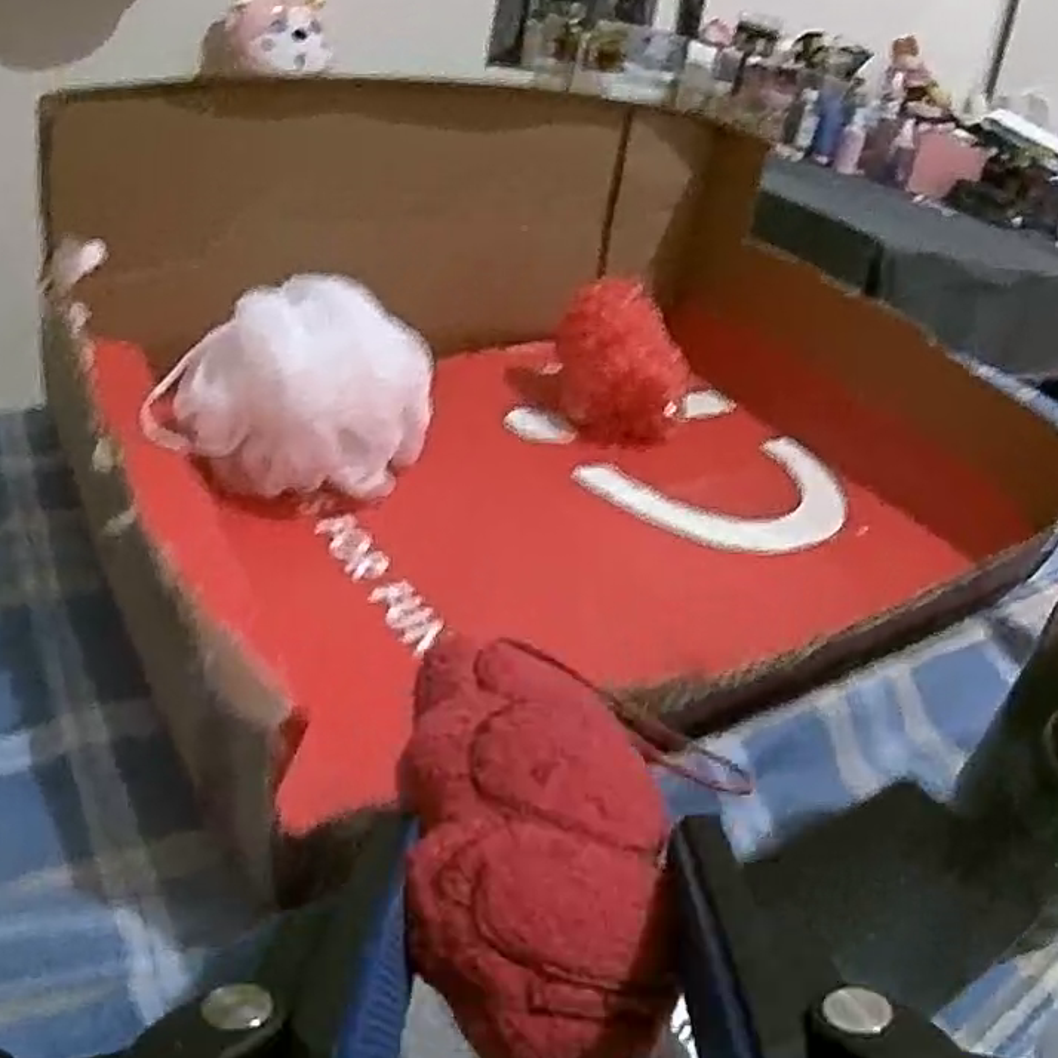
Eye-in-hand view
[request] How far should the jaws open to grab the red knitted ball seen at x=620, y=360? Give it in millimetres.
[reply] Roughly 56 mm.
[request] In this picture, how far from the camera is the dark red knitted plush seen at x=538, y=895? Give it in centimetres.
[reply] Roughly 10.1 cm.
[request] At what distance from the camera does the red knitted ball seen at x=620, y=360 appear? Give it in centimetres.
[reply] Roughly 38.0 cm.
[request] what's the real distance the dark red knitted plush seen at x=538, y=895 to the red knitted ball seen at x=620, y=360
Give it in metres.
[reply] Roughly 0.314 m.
